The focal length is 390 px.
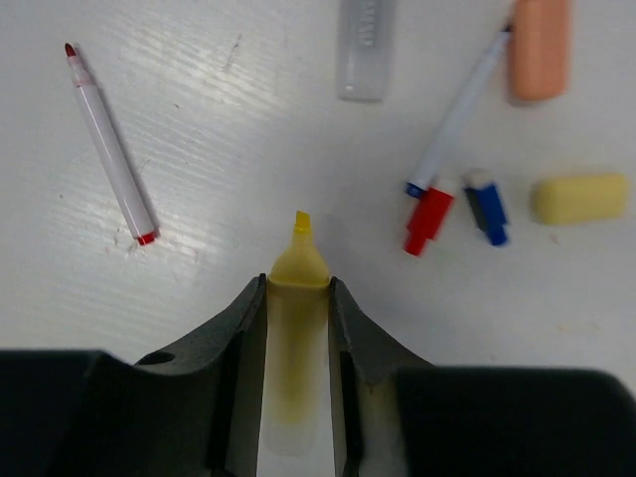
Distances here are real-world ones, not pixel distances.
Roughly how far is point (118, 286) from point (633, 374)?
30.6cm

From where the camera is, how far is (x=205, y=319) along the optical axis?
0.201 m

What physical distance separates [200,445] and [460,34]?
0.192 meters

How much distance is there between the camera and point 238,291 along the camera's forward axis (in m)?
0.199

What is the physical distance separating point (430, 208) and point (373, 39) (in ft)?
0.266

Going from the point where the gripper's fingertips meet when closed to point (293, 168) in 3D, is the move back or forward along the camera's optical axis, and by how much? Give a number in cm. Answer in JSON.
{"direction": "forward", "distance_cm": 3.6}

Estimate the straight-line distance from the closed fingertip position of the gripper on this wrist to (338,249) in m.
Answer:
0.054

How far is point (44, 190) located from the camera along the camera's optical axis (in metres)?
0.176

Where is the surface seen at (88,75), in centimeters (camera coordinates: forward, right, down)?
(16.6, -9.8, -7.2)

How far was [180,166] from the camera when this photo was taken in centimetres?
18.0

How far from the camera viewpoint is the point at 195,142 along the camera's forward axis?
17.8cm

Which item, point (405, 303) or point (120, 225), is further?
point (405, 303)

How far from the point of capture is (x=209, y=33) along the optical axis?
0.167 meters

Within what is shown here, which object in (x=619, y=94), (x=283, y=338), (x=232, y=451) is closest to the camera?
(x=232, y=451)

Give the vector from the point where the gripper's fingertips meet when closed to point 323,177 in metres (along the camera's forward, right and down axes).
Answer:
(0.039, 0.009, -0.048)

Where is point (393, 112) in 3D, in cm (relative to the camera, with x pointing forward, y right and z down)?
(18.4, 3.6, -6.1)

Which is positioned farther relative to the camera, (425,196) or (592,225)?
(592,225)

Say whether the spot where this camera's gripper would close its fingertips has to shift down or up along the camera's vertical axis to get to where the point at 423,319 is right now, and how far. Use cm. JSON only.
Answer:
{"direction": "down", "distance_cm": 2.6}

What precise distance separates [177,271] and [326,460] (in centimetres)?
14.5

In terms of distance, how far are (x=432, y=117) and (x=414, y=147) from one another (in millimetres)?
16

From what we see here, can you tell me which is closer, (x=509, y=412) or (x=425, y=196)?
(x=509, y=412)

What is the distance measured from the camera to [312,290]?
138mm

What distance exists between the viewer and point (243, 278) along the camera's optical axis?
19.7 cm

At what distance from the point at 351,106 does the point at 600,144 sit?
0.133 metres

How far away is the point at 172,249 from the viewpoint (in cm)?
18.9

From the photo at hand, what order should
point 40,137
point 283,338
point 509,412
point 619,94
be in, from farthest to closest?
point 619,94, point 40,137, point 283,338, point 509,412

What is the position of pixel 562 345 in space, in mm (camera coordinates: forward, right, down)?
(229, 147, 62)
